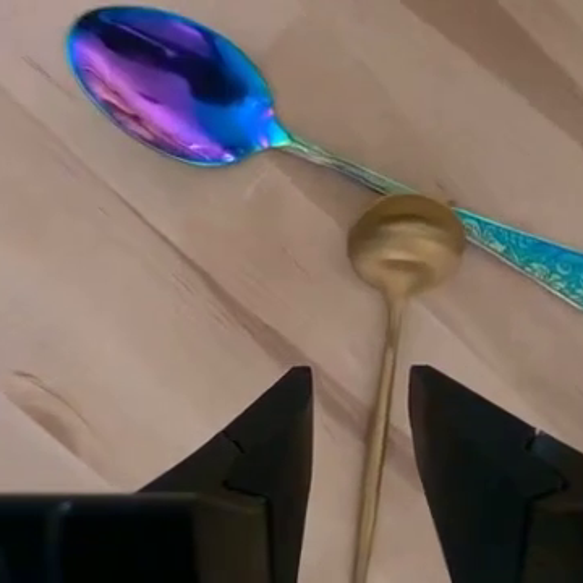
**Question:** If the picture were mirrored vertically, on which side of the iridescent blue-purple spoon @ (172,85) would the gold spoon @ (402,248) show up, left or right?
**Answer:** right

**Question:** Does the gold spoon @ (402,248) sit sideways between the iridescent blue-purple spoon @ (172,85) and the image's right edge?
**Answer:** yes

